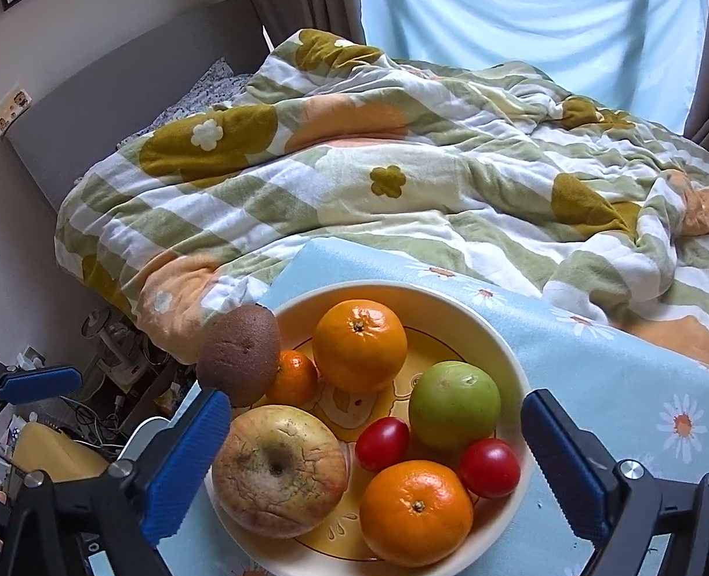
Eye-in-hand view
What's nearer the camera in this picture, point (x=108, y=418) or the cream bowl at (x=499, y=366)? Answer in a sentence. The cream bowl at (x=499, y=366) is nearer the lens.
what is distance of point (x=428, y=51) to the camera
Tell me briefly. Roughly 116.6 cm from the viewpoint.
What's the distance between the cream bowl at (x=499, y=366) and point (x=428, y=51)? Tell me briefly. roughly 139.6 cm
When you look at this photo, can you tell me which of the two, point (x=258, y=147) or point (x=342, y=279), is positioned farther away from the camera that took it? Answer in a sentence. It would be point (x=258, y=147).
